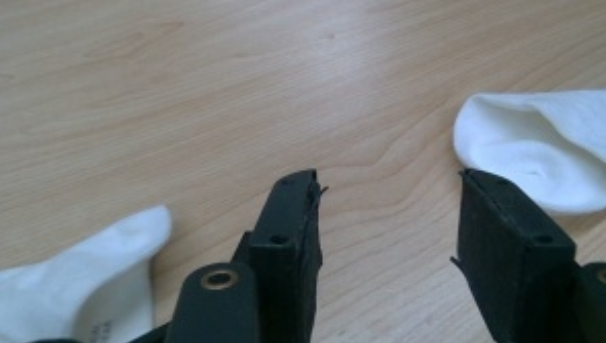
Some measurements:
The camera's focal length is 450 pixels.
Need the closer of the spot at (438, 128) and the spot at (153, 270) to the camera.
spot at (153, 270)

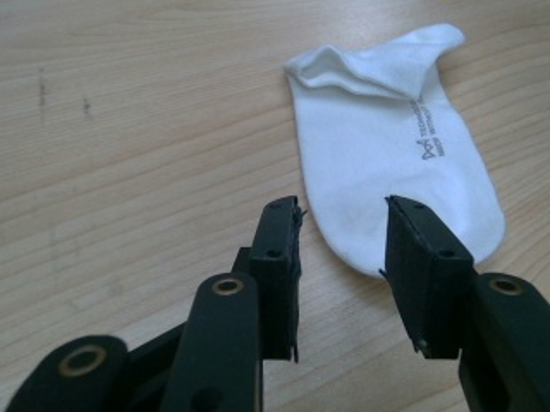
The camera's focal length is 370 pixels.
Need the closer of the spot at (210, 90) and the spot at (270, 347) to the camera.
spot at (270, 347)

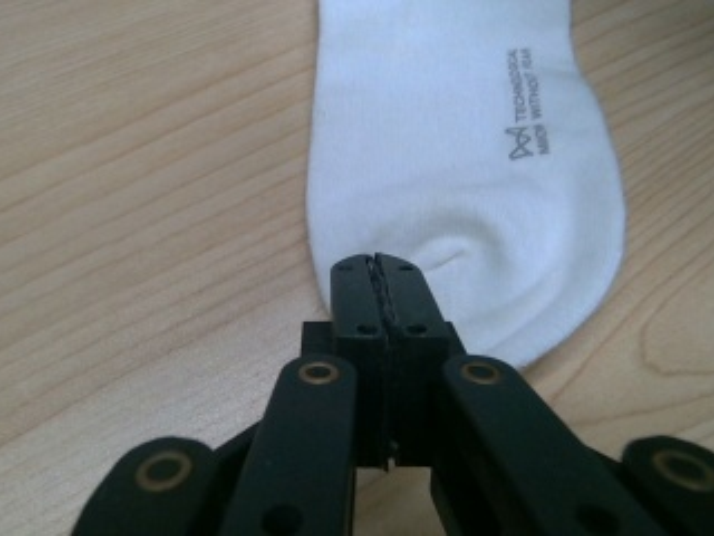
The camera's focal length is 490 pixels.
Need the closer of the spot at (161, 342) and the spot at (460, 27) to the camera.
spot at (161, 342)

